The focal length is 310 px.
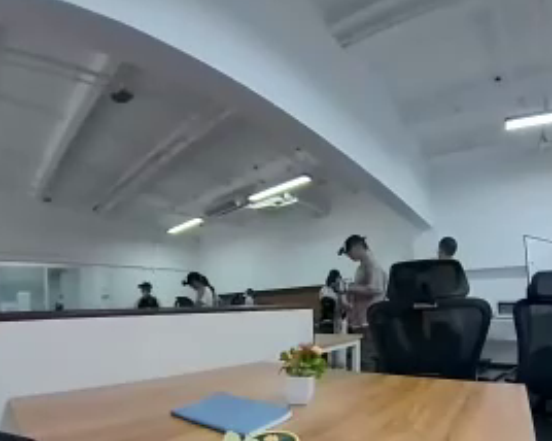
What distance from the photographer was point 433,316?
120.1 cm

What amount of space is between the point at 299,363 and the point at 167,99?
151.22 inches

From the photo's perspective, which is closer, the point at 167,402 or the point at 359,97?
the point at 167,402

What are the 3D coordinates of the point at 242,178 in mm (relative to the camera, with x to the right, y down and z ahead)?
(-604, -777, 5812)

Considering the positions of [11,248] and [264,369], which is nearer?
[264,369]

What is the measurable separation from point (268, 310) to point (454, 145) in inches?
182.49

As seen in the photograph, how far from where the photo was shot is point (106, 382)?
773mm

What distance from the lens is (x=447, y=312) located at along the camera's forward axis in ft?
3.877

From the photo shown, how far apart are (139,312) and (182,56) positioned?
1.269 m

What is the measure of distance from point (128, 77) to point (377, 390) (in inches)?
147.77

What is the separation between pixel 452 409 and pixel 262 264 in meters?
5.800

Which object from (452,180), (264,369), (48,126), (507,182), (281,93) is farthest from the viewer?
(452,180)

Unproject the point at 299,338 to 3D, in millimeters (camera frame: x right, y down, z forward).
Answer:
(134, 611, 1556)

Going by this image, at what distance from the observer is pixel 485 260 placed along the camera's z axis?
4.176 metres

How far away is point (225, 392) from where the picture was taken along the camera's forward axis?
0.737m

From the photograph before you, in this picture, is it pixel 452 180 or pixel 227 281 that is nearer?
pixel 452 180

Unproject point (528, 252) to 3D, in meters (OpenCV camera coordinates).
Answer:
(2.977, 0.190, 3.257)

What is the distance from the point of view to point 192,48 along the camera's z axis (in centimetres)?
154.9

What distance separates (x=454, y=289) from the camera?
1.198m

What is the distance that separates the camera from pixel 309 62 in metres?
2.535

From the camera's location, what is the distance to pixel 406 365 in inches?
48.39

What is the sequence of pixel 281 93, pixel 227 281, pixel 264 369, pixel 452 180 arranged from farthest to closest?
pixel 227 281
pixel 452 180
pixel 281 93
pixel 264 369

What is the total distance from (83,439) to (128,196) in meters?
6.097
